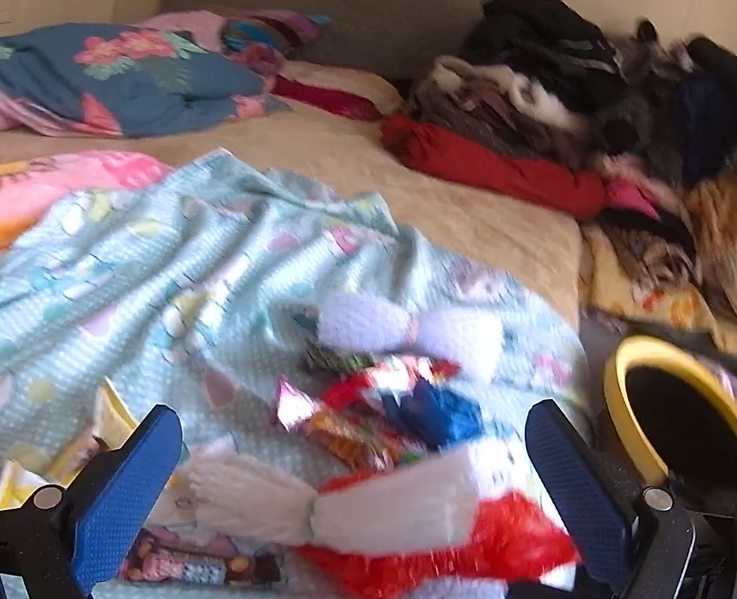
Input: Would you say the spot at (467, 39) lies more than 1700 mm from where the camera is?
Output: Nope
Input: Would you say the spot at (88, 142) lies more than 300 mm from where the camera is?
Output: Yep
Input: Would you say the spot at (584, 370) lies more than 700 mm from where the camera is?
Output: Nope
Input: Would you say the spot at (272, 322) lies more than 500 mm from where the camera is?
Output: Nope
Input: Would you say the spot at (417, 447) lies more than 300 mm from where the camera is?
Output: Nope
